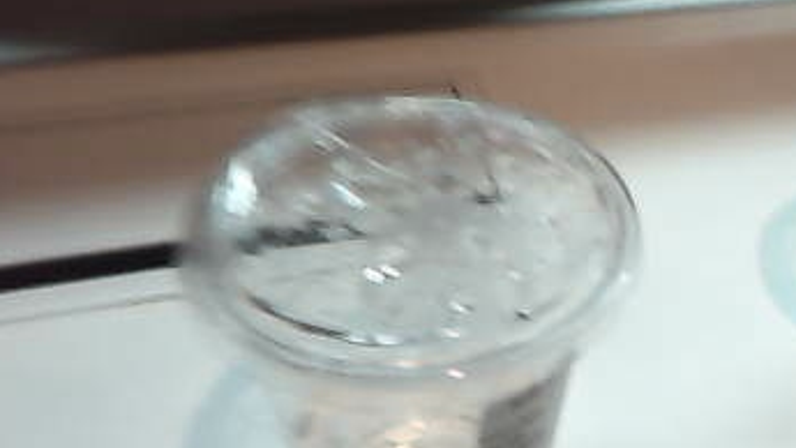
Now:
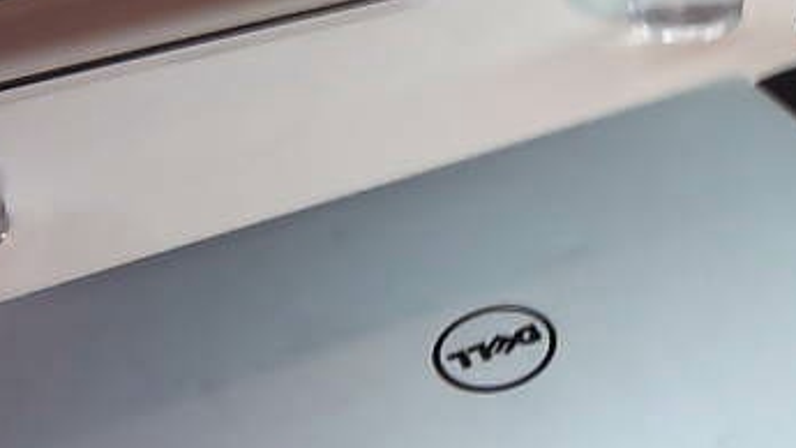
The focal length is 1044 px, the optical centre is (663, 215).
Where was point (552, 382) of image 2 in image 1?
out of view
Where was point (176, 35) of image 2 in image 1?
[144, 230]
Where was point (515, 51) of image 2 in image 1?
[695, 397]
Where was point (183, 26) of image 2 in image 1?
[159, 210]
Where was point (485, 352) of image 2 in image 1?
out of view
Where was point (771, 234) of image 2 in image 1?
out of view
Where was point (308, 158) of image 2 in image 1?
out of view
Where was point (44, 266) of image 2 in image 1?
out of view
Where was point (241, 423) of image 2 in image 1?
out of view
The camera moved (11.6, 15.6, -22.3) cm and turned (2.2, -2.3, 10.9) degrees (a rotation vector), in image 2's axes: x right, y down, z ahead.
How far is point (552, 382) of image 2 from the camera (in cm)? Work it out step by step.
In image 1: out of view, so can't triangulate
Depth ~ 33.1 cm
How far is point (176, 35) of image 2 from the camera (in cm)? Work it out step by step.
In image 1: (144, 230)
Lens distortion: small
With the camera's turn undone = (144, 230) rotated by (-2.2, 2.3, -10.9) degrees = (209, 362)
Parallax in y = 362 - 35 = 327 px
Pixels from centre = 362 - 215 = 147 px
Depth = (focal length * move down - pixels from centre * move ahead) / parallax = (1044 * 15.6 - 147 * (-22.3)) / 327 = (16286.4 - (-3278.1)) / 327 = 19564.5 / 327 = 59.8 cm
